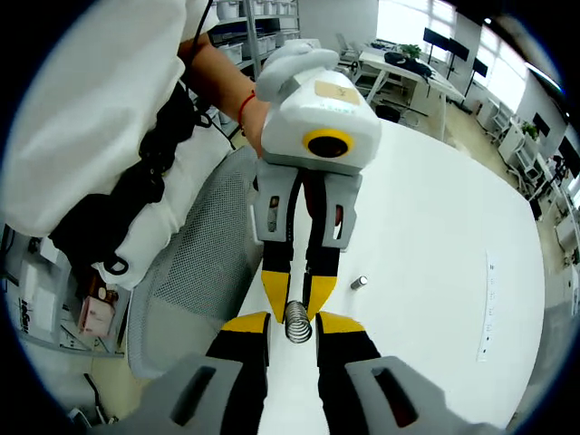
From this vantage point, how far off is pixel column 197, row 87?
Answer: approximately 203 mm
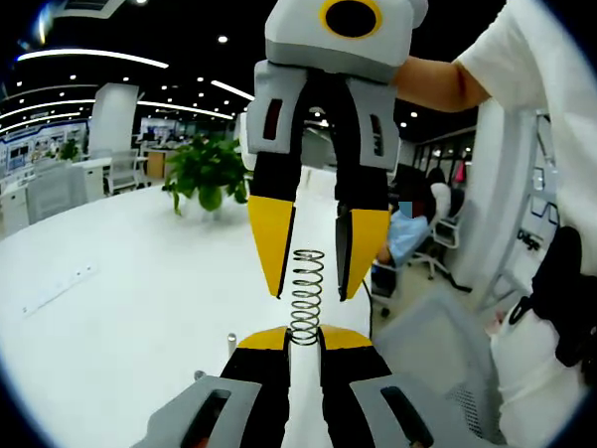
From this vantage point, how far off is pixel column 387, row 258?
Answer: approximately 976 mm
